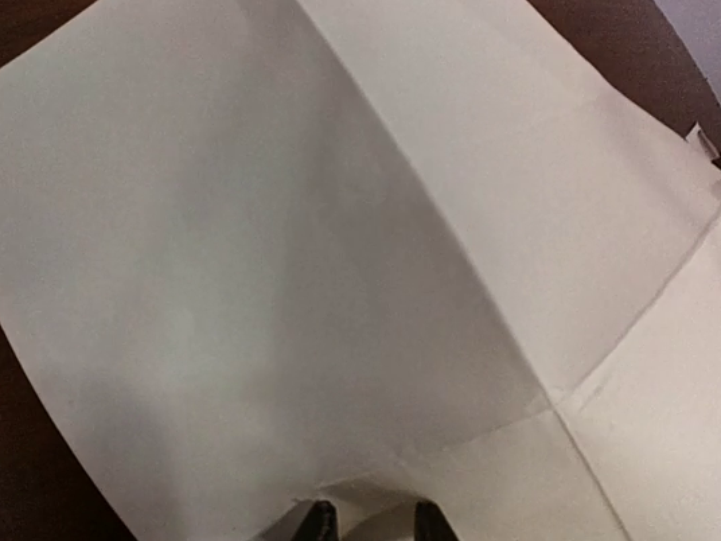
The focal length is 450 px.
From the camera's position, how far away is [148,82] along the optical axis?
0.346 feet

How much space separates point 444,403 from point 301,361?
0.04 m

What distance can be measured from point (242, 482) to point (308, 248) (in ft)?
0.19

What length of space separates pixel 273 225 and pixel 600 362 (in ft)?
0.41

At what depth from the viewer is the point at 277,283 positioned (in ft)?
0.35

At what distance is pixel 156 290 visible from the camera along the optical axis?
9.3cm

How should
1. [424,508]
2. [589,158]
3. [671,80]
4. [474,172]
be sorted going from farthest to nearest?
[671,80]
[589,158]
[474,172]
[424,508]

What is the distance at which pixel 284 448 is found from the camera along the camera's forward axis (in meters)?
0.10

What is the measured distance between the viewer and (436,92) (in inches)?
5.95

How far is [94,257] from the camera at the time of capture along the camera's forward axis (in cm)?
8.9

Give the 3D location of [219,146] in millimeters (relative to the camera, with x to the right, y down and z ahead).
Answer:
(-36, -32, 110)

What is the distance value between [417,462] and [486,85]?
0.14 metres

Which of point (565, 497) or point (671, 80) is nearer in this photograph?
point (565, 497)

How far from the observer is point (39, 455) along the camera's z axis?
0.07 m

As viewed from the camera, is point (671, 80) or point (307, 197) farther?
point (671, 80)

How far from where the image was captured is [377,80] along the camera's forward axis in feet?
0.46

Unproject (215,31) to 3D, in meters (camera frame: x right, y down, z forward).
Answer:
(-0.044, -0.072, 0.119)

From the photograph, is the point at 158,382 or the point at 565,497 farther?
the point at 565,497

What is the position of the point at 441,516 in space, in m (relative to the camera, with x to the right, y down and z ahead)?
(0.016, 0.050, 0.082)

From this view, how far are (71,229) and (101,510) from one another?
0.202 ft

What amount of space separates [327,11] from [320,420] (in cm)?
13.2

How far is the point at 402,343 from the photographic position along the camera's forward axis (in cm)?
11.6

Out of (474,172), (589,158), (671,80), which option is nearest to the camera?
(474,172)
